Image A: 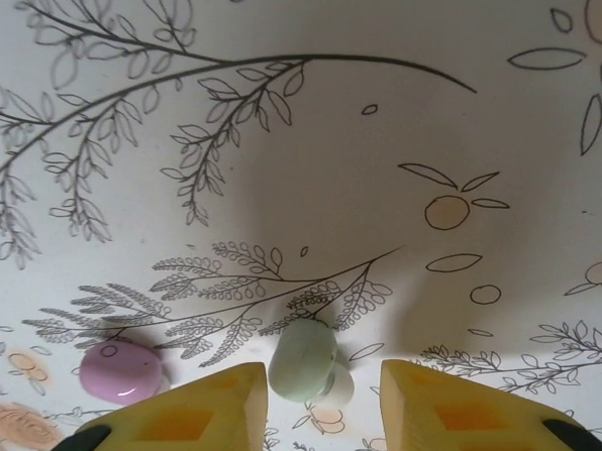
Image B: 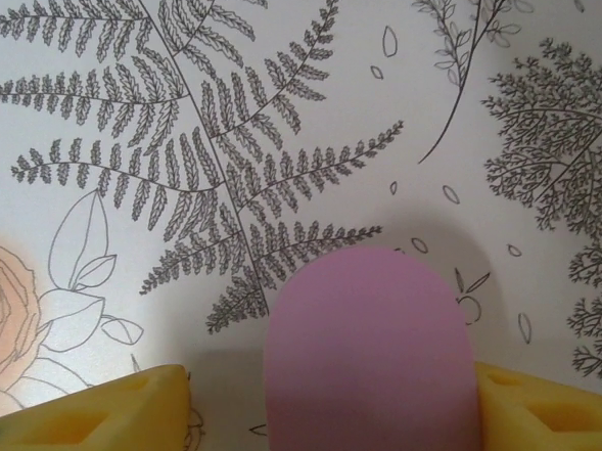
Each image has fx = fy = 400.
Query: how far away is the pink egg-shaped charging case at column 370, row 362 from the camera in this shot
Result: That's 7.5 cm.
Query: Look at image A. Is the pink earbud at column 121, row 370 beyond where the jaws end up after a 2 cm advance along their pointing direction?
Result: No.
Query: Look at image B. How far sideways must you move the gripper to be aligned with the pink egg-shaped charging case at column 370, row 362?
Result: Best guess: 1.0 cm to the right.
